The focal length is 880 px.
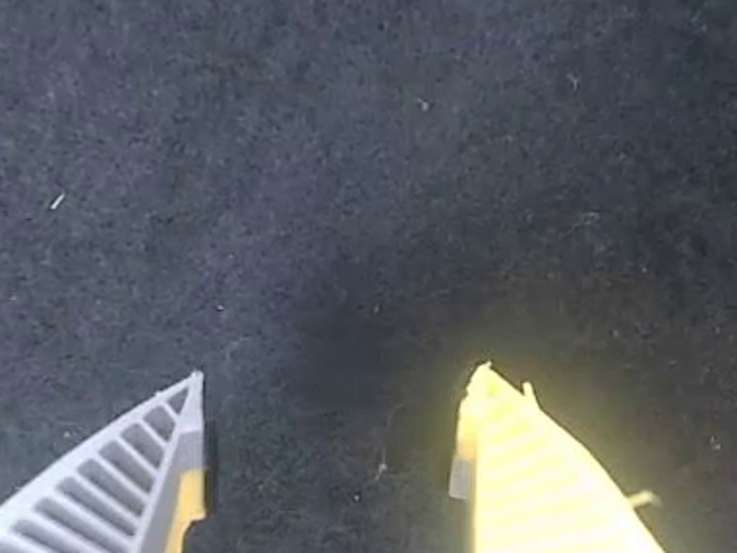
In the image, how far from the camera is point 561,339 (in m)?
0.156

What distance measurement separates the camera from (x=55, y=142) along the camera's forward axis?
0.439ft

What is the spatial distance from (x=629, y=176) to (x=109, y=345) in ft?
0.298

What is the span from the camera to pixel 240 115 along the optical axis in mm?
135

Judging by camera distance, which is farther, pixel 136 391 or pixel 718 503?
pixel 718 503

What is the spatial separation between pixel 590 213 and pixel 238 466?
0.249ft

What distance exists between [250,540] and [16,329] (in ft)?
0.192

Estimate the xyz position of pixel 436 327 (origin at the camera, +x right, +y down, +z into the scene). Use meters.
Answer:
(0.012, 0.009, 0.152)

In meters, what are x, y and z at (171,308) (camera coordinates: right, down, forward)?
(-0.033, 0.005, 0.146)

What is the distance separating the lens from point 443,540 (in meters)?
0.168

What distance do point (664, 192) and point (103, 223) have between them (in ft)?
0.300

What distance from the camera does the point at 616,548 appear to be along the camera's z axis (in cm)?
9.7

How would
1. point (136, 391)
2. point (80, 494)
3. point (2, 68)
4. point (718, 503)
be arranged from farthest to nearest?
point (718, 503), point (136, 391), point (2, 68), point (80, 494)

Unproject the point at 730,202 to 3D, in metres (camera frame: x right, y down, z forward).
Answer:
(0.059, -0.012, 0.150)

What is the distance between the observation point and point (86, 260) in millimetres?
141

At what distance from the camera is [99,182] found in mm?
137

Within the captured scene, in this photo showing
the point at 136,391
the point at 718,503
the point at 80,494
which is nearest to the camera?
the point at 80,494

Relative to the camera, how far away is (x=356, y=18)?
132 millimetres

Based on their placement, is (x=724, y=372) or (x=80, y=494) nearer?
(x=80, y=494)

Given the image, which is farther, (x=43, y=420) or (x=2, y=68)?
(x=43, y=420)

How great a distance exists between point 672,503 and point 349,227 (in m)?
0.084

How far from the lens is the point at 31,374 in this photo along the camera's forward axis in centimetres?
14.8

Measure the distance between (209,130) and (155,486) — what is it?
0.189 feet
